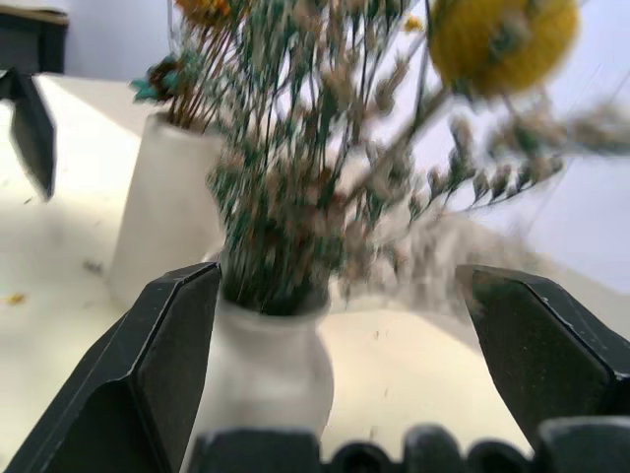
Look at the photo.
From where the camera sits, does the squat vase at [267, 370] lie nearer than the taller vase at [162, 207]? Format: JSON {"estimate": true}
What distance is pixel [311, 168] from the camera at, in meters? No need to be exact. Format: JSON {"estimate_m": 0.11}
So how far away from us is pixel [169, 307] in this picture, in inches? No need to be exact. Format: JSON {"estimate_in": 3}
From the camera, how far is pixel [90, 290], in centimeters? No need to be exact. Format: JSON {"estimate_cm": 29}
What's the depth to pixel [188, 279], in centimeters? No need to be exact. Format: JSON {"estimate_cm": 8}
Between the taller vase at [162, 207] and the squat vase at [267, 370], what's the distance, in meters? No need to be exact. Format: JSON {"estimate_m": 0.15}
